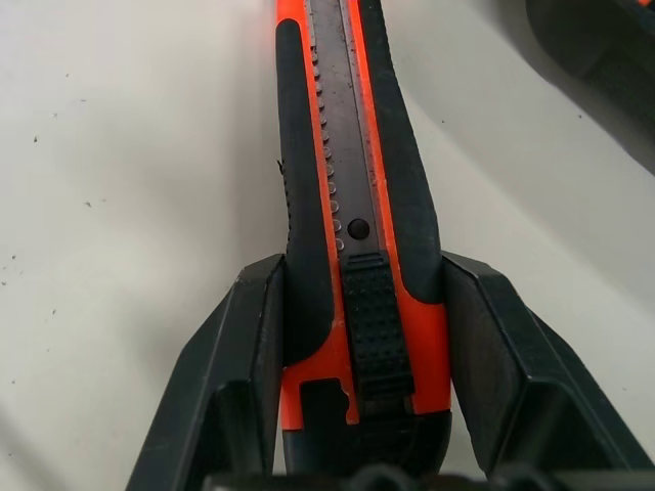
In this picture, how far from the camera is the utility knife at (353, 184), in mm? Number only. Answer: 93
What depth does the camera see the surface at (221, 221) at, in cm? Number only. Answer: 11.1
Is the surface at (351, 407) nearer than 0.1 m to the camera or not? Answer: yes
